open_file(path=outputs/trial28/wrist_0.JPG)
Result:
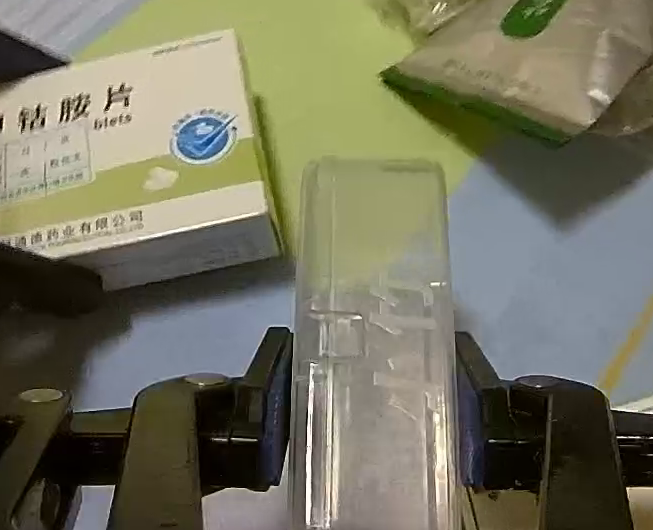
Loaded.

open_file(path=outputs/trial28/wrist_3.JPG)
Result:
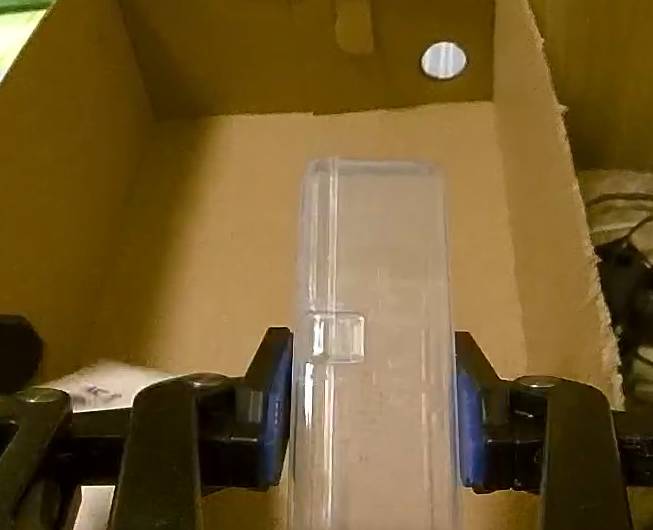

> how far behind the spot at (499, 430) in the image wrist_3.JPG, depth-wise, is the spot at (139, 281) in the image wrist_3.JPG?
The spot at (139, 281) in the image wrist_3.JPG sits deeper in the scene than the spot at (499, 430) in the image wrist_3.JPG, by 26.9 centimetres.
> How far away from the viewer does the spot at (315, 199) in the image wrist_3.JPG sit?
From where the picture was taken, the spot at (315, 199) in the image wrist_3.JPG is about 12.8 centimetres away.
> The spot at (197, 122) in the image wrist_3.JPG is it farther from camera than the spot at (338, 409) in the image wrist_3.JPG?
yes
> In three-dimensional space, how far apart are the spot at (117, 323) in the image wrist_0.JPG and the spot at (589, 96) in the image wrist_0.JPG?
The spot at (117, 323) in the image wrist_0.JPG and the spot at (589, 96) in the image wrist_0.JPG are 14.7 centimetres apart.
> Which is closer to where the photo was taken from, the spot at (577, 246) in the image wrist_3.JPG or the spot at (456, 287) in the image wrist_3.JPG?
Of the spot at (456, 287) in the image wrist_3.JPG and the spot at (577, 246) in the image wrist_3.JPG, the one nearer the lens is the spot at (577, 246) in the image wrist_3.JPG.
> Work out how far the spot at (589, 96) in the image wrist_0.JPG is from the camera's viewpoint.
Relative to the camera, the spot at (589, 96) in the image wrist_0.JPG sits at a depth of 19.0 centimetres.
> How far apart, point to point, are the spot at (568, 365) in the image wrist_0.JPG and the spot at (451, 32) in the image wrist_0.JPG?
The distance of the spot at (568, 365) in the image wrist_0.JPG from the spot at (451, 32) in the image wrist_0.JPG is about 11.2 centimetres.
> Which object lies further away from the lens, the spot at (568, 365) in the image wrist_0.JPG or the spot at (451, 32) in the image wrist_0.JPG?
Of the spot at (568, 365) in the image wrist_0.JPG and the spot at (451, 32) in the image wrist_0.JPG, the one sitting further away is the spot at (451, 32) in the image wrist_0.JPG.
